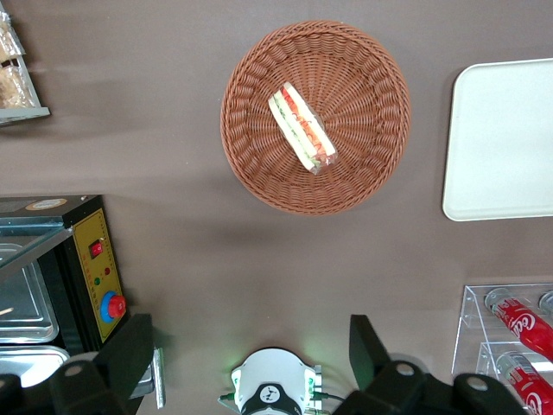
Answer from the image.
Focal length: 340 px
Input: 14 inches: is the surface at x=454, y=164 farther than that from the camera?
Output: yes
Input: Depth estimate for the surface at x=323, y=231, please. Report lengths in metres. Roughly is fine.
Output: 0.64 metres
